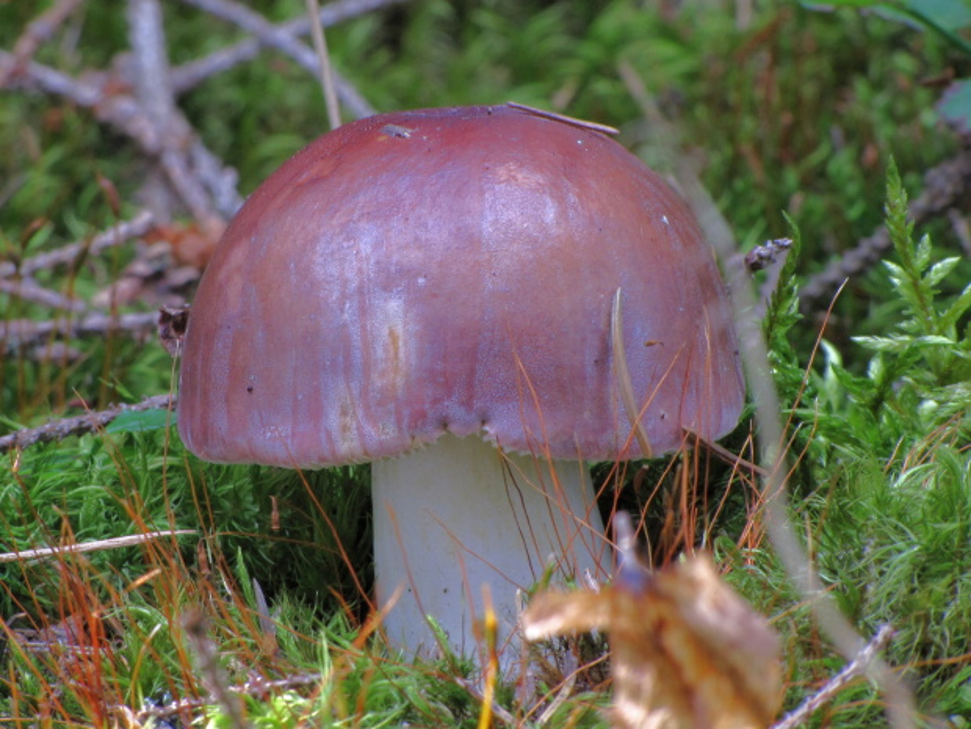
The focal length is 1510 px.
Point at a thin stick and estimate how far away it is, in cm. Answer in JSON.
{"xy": [564, 119], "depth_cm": 19.2}
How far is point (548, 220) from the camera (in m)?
0.169
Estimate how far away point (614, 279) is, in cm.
17.0
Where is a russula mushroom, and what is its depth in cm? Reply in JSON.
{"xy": [461, 340], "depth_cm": 16.6}
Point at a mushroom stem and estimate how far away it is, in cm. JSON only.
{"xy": [475, 536], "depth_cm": 18.9}
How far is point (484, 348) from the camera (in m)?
0.166
